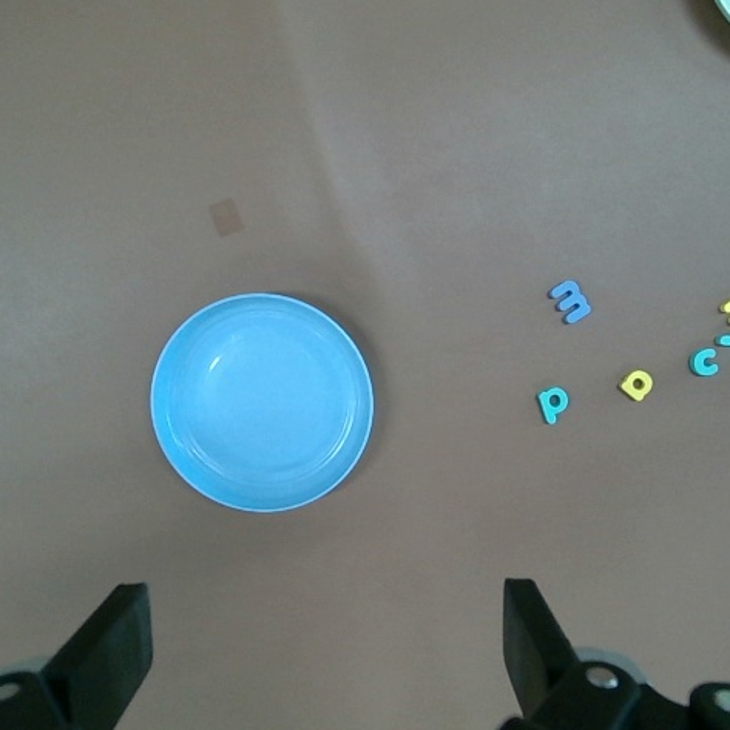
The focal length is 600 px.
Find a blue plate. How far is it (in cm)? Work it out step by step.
Position in the image: (261, 394)
Opposite edges: (152, 402), (372, 402)
Size in pixels = 372 - 152 = 220 px
True size ≈ 19.6 cm
Depth = focal length · true size / size in pixels = 600 · 19.6 / 220 = 53.5 cm
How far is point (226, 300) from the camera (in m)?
0.518
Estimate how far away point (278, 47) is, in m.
0.513
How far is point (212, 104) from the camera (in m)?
0.519
